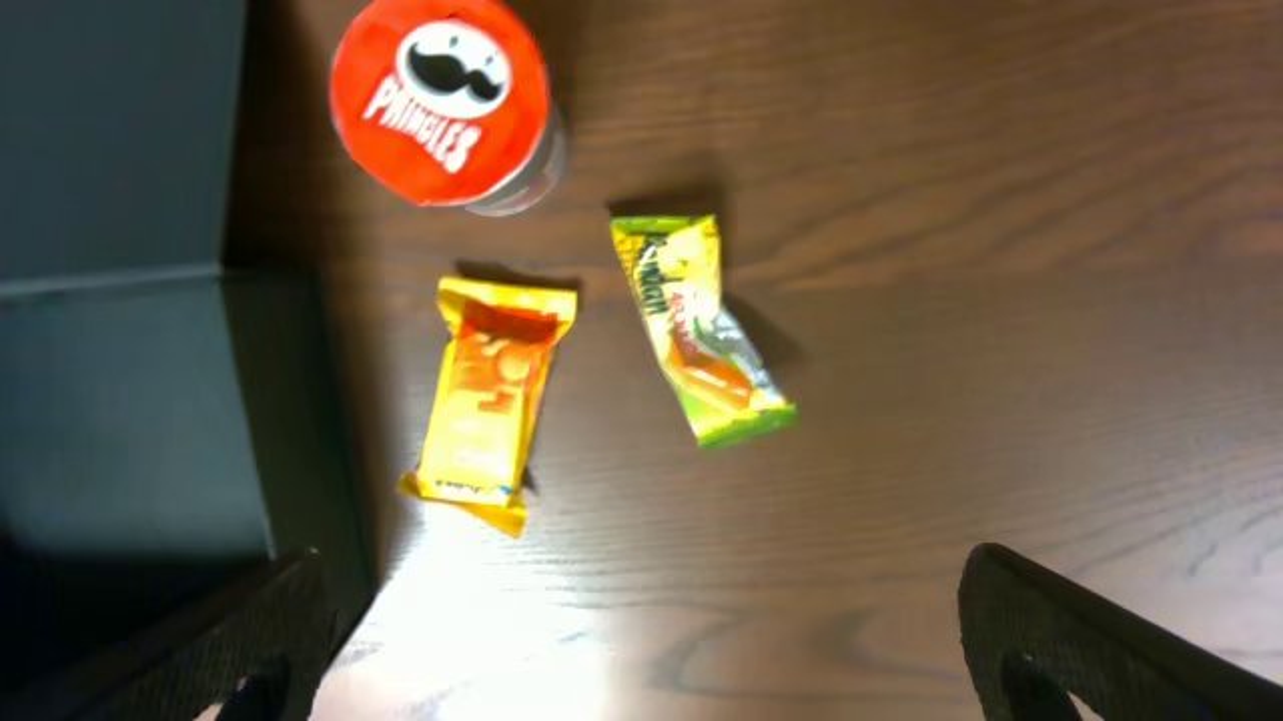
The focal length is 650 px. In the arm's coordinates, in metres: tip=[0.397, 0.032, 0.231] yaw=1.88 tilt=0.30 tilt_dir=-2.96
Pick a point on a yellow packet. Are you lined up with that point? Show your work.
Yellow packet: at (510, 321)
Spot straight below the gripper: (619, 365)
Error right in the picture: about -0.052 m
Error up in the picture: about 0.023 m
Picture right, in the arm's axes = (cos(yaw), sin(yaw)) = (cos(1.88), sin(1.88)) = (-0.304, 0.953)
Picture up, in the arm's axes = (-sin(yaw), cos(yaw)) = (-0.953, -0.304)
Move = error right * picture right + error up * picture up = -0.052 * (-0.304, 0.953) + 0.023 * (-0.953, -0.304) = (-0.006, -0.057) m
Target = tip + move = (0.397, 0.032) + (-0.006, -0.057) = (0.391, -0.025) m
Length of the move = sqrt((-0.006)^2 + (-0.057)^2) = 0.057 m
Lined up (within 0.02 m)? 0.057 >= 0.02, so no
